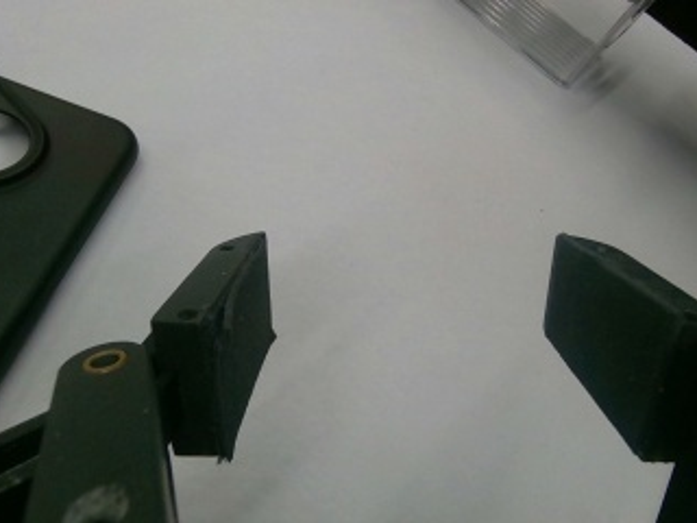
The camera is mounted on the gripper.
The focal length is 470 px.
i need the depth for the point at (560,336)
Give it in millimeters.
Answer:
106 millimeters
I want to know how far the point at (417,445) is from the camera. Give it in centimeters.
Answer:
17 centimeters
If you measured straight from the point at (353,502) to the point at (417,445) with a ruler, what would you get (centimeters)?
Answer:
3 centimeters
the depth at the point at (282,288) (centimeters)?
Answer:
18 centimeters
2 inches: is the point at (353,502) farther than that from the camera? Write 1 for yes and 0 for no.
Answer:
1
